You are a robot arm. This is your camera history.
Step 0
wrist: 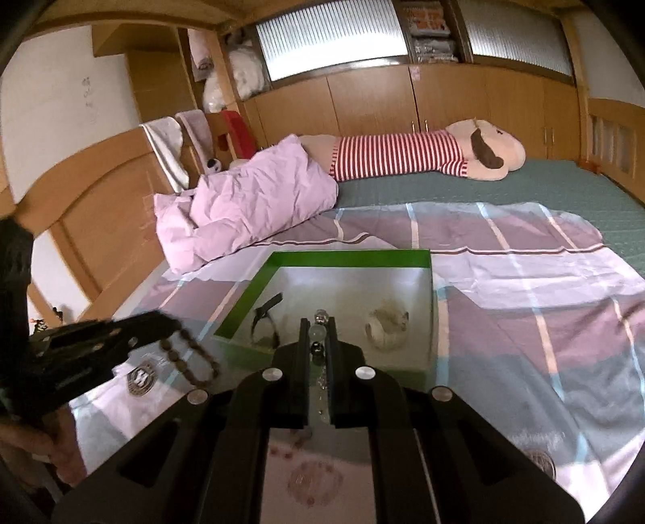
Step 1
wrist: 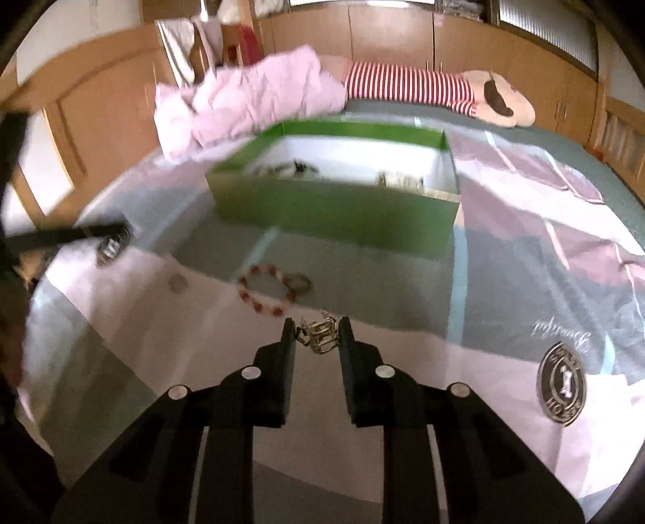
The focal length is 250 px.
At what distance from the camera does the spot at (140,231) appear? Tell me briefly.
Around 12.7 in.

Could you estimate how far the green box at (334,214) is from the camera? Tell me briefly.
Its depth is about 9.3 in.

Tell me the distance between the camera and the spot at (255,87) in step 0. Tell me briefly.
Somewhere near 39.4 in.

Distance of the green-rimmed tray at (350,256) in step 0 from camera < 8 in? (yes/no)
no

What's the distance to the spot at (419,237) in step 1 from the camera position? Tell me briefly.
Maybe 8.7 in.

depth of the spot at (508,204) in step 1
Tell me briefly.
About 11.1 in.

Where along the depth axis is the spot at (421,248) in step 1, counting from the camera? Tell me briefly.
Somewhere near 9.0 in.

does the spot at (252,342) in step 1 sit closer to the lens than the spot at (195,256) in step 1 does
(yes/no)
yes

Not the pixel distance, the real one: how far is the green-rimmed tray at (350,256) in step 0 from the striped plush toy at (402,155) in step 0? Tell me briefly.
Straight line: 25.8 in.

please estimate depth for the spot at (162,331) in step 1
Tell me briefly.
It's 7.8 in away.

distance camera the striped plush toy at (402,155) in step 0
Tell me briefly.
33.3 in, roughly.

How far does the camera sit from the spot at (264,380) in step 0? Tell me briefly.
3.0 in from the camera.

